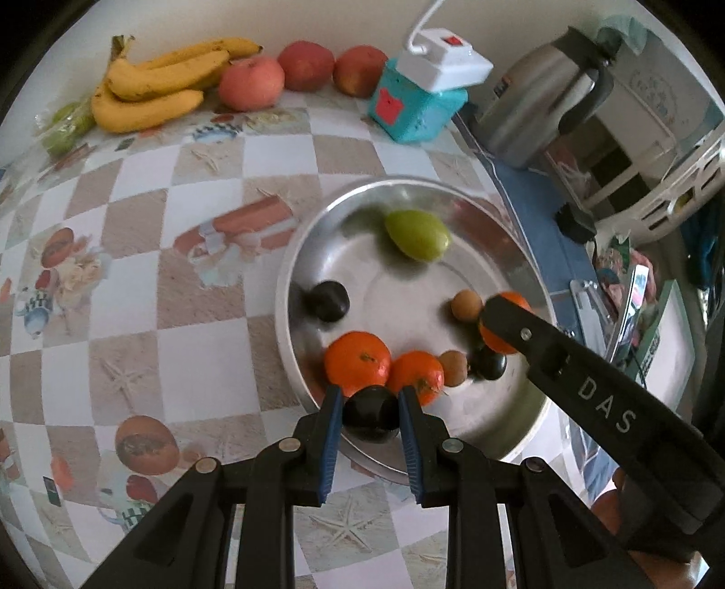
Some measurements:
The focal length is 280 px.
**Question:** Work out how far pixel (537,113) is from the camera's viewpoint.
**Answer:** 26 centimeters

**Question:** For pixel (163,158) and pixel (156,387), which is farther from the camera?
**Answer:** pixel (163,158)

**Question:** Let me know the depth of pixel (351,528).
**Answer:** 15 centimeters

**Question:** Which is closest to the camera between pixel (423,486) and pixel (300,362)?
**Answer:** pixel (423,486)

